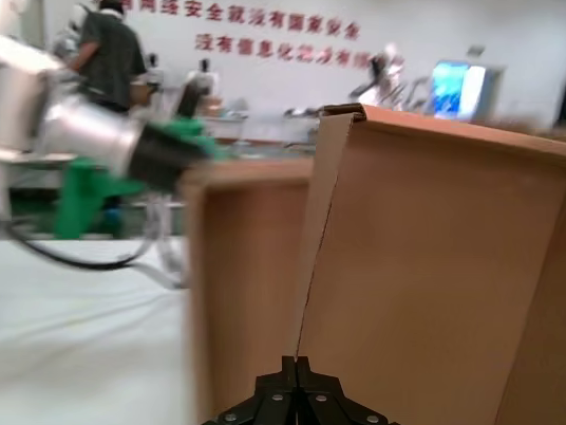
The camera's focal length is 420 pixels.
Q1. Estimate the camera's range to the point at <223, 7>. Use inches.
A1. It's roughly 181.4 inches from the lens.

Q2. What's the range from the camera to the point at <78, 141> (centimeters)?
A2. It's 46.0 centimeters away.

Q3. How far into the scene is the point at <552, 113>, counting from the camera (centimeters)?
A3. Close to 540.0 centimeters.

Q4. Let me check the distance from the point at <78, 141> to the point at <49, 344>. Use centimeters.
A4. Approximately 24.5 centimeters.

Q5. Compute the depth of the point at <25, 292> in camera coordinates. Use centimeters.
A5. The depth is 59.7 centimeters.

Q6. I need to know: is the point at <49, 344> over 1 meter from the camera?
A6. no

